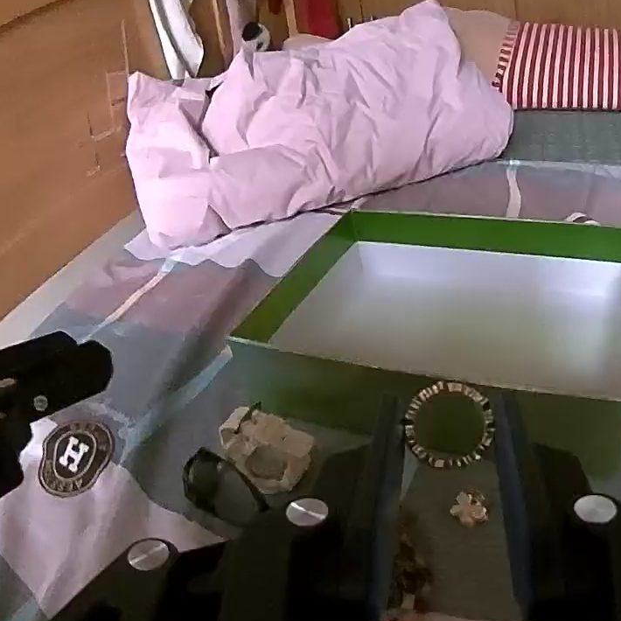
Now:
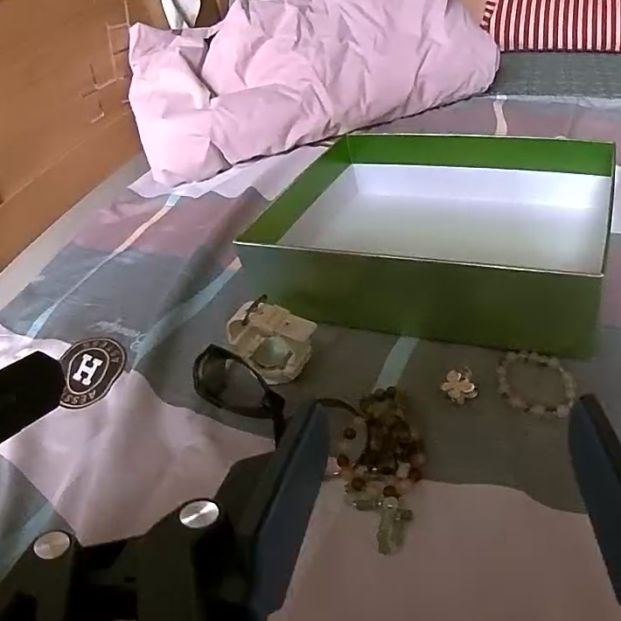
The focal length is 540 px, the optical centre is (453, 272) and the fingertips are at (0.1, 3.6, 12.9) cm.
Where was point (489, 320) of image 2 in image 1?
[503, 431]
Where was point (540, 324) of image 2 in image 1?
[558, 438]
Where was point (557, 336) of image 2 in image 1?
[577, 451]
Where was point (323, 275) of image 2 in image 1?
[322, 375]
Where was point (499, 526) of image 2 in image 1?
out of view
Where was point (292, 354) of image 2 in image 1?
[288, 465]
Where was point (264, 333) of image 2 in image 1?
[258, 443]
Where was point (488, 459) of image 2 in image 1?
[499, 591]
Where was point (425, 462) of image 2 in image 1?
[432, 592]
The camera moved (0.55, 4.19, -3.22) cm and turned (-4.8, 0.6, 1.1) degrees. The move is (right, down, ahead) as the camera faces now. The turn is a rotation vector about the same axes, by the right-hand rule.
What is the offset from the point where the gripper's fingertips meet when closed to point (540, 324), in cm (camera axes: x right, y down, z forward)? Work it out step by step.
Same point in image 1: (558, 438)
Lens distortion: too large to triangulate
Estimated depth ≈ 34.7 cm
Right of the camera = (x − centre x) × depth ÷ focal length = (540 − 453) × 34.7 ÷ 540 = 5.6 cm
Down from the camera = (y − centre y) × depth ÷ focal length = (324 − 272) × 34.7 ÷ 540 = 3.3 cm
From the fingertips = (right, down, depth) − fingertips = (5.6, 3.3, 34.7) − (0.1, 3.6, 12.9) = (5.5, -0.3, 21.8) cm
If I closed now, would that point be between the fingertips? no
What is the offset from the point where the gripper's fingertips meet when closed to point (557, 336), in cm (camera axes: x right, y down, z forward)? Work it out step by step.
Same point in image 1: (577, 451)
Lens distortion: too large to triangulate
Estimated depth ≈ 34.8 cm
Right of the camera = (x − centre x) × depth ÷ focal length = (557 − 453) × 34.8 ÷ 540 = 6.7 cm
Down from the camera = (y − centre y) × depth ÷ focal length = (336 − 272) × 34.8 ÷ 540 = 4.1 cm
From the fingertips = (right, down, depth) − fingertips = (6.7, 4.1, 34.8) − (0.1, 3.6, 12.9) = (6.6, 0.5, 21.9) cm
If I closed now, would that point be between the fingertips? no
